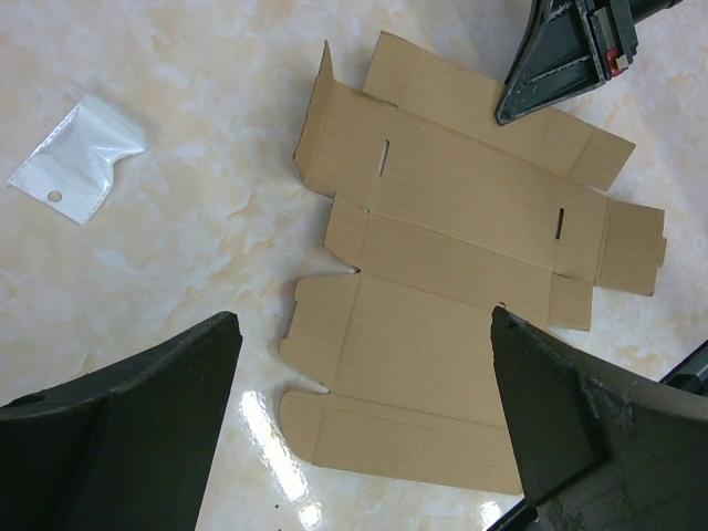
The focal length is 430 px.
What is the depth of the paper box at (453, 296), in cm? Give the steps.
Actual size: about 30.0 cm
Endpoints: (404, 478), (500, 127)
Size in the image = sqrt((500 - 404)^2 + (478 - 127)^2) = 364 px
Depth = focal length * actual size / size in the image = 430 * 30.0 / 364 = 35.4 cm
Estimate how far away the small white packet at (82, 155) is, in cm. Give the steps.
Actual size: about 7.5 cm
Endpoints: (45, 203), (118, 112)
Size in the image = sqrt((118 - 45)^2 + (203 - 112)^2) = 117 px
Depth = focal length * actual size / size in the image = 430 * 7.5 / 117 = 27.6 cm
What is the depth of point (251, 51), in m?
0.324
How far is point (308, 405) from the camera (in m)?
0.306
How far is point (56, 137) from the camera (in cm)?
27.3
